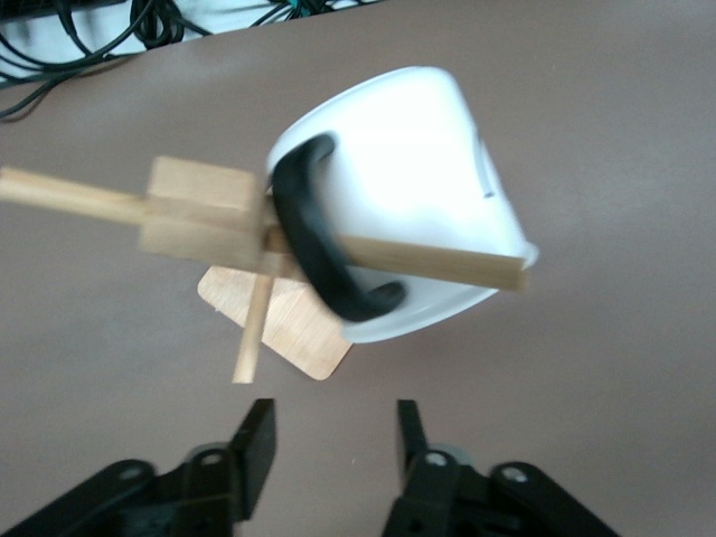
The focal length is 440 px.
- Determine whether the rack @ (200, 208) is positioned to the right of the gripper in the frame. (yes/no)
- no
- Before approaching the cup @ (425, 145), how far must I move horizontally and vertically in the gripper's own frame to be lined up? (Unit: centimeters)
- You'd move 3.4 centimeters to the right and 11.0 centimeters up.
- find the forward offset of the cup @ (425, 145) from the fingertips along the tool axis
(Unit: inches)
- Approx. 0.3 inches.
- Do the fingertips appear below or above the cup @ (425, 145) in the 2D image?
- In the 2D image, the fingertips are below the cup @ (425, 145).
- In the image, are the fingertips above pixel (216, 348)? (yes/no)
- No.
